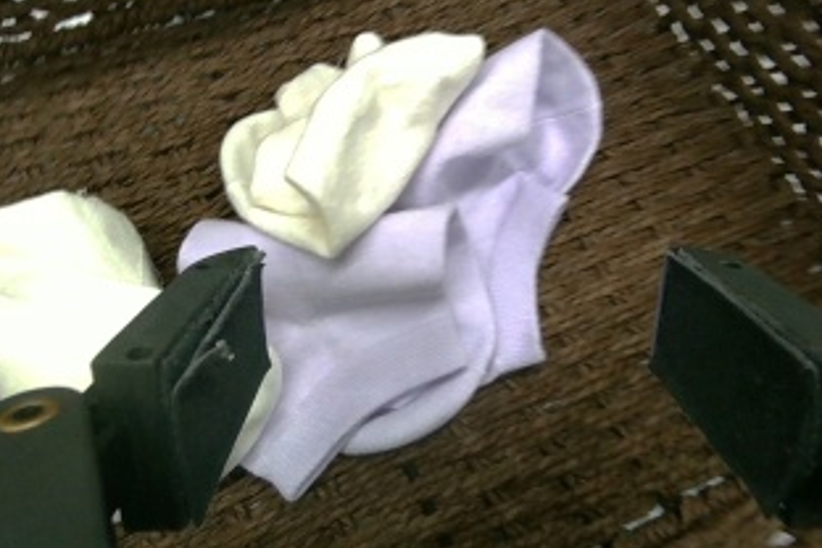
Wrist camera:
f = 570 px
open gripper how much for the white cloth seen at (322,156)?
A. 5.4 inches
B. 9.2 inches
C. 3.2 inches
C.
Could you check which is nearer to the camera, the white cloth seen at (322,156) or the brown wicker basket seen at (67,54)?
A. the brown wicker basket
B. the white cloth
B.
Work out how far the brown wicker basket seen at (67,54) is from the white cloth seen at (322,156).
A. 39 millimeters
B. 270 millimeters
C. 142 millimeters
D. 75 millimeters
C.
